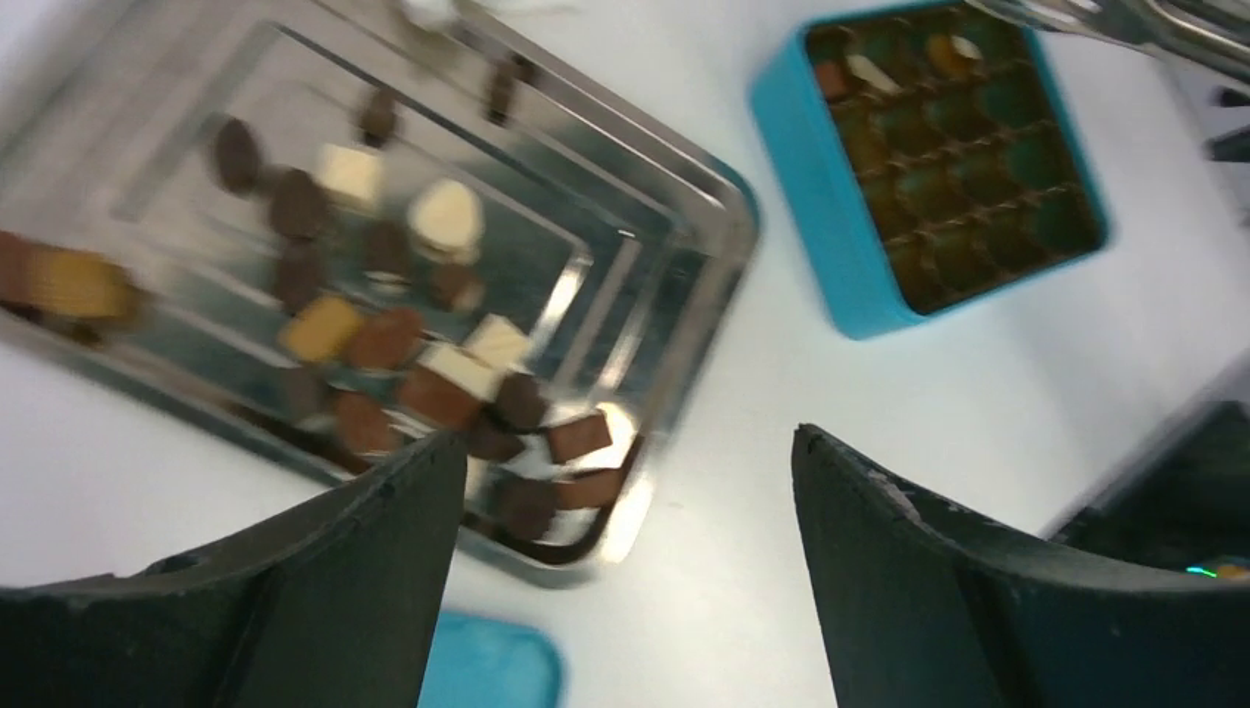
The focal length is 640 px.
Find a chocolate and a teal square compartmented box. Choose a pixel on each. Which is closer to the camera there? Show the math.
Chocolate: at (580, 435), depth ~ 32.7 cm
Teal square compartmented box: at (922, 140), depth ~ 38.7 cm
Comparison: 32.7 < 38.7
Closer: chocolate
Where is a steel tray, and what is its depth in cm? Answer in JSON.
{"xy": [622, 220], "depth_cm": 36.5}
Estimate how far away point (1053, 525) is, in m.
0.42
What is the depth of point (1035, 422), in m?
0.43
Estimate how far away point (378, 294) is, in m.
0.32
